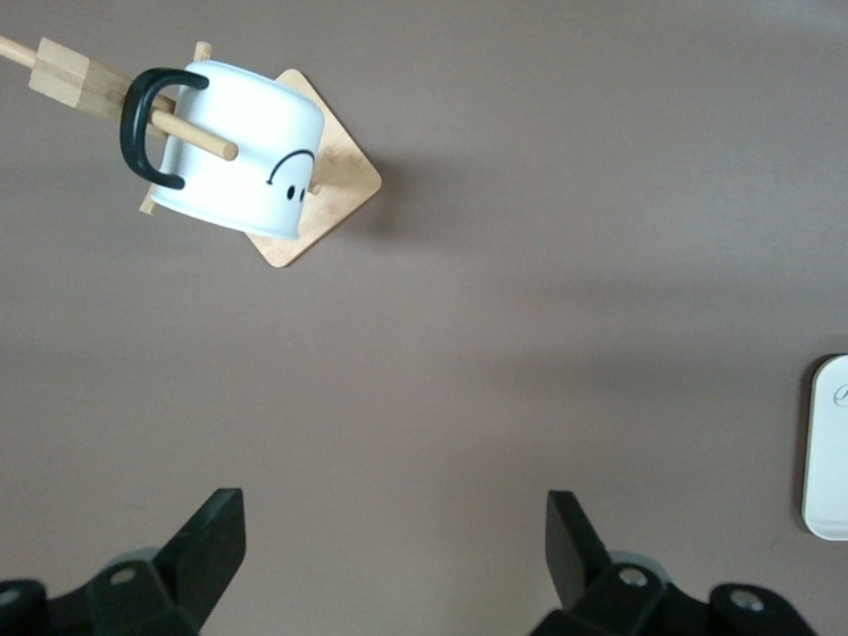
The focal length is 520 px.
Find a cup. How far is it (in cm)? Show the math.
Pixel: (252, 192)
Edge pixels: (199, 217), (235, 68)
Span in pixels = √((235 − 199)² + (217 − 68)²) = 153 px
Actual span ≈ 8.5 cm
Depth = focal length × actual span / span in pixels = 520 × 8.5 / 153 = 28.9 cm
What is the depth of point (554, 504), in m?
0.14
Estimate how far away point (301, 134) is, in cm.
30.6
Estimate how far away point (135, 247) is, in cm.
60.7
